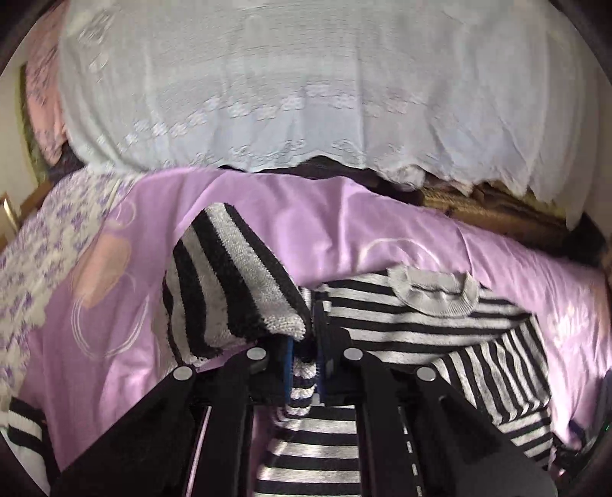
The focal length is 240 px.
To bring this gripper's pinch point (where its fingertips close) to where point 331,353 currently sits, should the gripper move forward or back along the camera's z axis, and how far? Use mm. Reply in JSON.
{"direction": "back", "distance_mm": 50}

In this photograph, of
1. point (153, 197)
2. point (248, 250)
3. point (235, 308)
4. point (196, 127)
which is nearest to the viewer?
point (235, 308)

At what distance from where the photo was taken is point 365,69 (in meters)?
0.366

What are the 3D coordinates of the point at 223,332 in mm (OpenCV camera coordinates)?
(-38, 40, 105)

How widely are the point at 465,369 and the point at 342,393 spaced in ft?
0.840

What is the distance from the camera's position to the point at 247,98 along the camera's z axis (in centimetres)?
42.6

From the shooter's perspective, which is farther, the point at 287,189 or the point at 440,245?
the point at 287,189

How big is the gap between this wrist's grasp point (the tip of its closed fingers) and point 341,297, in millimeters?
164

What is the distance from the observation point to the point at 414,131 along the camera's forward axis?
42.2cm

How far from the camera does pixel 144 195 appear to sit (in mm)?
408

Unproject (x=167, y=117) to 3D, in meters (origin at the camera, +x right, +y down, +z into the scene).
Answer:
(-0.334, -0.326, 0.442)

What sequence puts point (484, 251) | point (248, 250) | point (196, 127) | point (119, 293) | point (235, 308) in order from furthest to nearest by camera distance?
point (196, 127)
point (484, 251)
point (119, 293)
point (248, 250)
point (235, 308)

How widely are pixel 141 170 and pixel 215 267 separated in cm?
62.8

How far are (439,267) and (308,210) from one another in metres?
0.237

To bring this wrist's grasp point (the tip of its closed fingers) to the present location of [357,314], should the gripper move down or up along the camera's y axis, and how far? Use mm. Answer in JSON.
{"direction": "down", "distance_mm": 43}

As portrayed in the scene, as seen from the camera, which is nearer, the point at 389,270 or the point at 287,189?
the point at 389,270

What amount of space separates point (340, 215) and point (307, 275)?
0.130 m

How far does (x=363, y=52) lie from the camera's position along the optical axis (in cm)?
34.1

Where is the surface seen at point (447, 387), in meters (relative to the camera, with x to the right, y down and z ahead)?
(0.045, 0.043, 0.054)

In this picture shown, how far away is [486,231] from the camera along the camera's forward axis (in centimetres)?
41.0

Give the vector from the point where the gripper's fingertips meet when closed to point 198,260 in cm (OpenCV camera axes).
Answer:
(-6.5, -2.8, 0.6)

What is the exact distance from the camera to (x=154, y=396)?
52 millimetres

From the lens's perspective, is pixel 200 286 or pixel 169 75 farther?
pixel 169 75

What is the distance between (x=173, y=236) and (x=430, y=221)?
43.8cm

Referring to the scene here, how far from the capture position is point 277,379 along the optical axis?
71 mm

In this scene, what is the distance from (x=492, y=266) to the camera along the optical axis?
0.314m

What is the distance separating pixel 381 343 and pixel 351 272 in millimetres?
111
